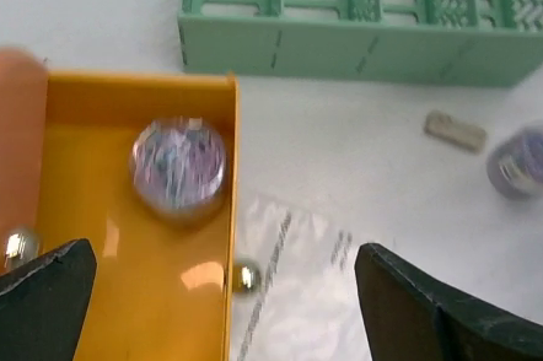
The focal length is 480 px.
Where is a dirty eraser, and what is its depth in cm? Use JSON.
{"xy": [466, 135], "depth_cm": 45.2}
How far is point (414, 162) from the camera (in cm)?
45.2
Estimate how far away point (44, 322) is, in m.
0.114
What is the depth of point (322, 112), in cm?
46.0
